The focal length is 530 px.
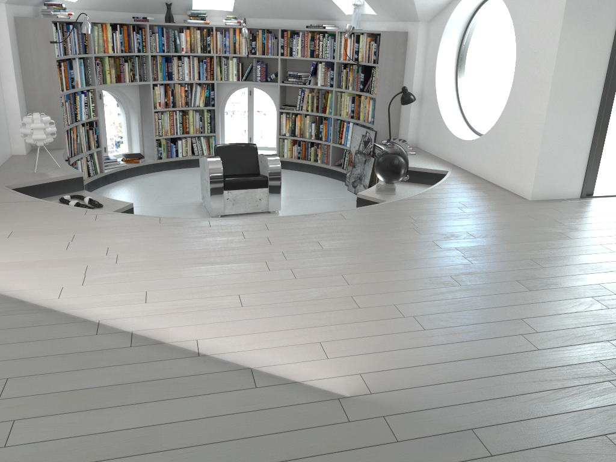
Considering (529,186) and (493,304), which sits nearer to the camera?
(493,304)

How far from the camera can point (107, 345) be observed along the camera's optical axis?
2.33 meters

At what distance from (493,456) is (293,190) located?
18.1 ft

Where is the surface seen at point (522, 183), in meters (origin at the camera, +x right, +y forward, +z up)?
(1.91, 4.74, 0.28)

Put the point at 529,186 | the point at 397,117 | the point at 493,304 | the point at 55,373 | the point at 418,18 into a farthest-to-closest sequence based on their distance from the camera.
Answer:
1. the point at 397,117
2. the point at 418,18
3. the point at 529,186
4. the point at 493,304
5. the point at 55,373

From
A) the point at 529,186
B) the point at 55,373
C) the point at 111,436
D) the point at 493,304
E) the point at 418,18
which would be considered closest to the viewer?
the point at 111,436

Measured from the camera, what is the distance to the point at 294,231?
12.2 ft

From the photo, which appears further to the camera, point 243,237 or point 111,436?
point 243,237

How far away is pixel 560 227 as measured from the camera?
13.2 ft

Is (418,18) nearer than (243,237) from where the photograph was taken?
No

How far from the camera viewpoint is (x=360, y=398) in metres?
2.06

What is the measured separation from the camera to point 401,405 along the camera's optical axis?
2025mm

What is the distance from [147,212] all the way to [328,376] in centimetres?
440

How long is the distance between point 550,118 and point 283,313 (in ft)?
10.1

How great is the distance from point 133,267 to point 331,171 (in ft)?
16.2

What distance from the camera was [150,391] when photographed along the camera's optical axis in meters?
2.05

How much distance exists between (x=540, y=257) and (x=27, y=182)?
416cm

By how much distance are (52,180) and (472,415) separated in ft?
13.8

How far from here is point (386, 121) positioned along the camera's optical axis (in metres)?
6.77

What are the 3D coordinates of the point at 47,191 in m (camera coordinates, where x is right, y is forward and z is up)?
(-2.35, 4.80, 0.21)

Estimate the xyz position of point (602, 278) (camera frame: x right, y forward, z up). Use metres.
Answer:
(1.76, 3.18, -0.38)

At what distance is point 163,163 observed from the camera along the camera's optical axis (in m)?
7.80

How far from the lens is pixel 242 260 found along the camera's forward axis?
10.6 ft
